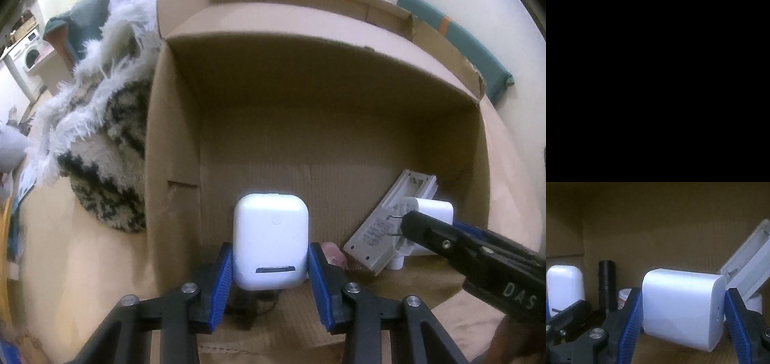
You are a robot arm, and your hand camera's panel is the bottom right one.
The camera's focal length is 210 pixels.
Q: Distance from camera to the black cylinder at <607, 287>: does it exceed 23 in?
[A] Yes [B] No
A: B
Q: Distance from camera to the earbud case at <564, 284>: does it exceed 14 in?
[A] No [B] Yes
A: A
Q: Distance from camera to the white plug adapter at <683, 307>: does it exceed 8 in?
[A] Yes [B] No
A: B
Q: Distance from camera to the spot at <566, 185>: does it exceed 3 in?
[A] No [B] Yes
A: B
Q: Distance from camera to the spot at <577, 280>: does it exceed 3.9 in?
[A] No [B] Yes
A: B
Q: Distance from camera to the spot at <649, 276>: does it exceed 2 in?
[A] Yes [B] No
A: A
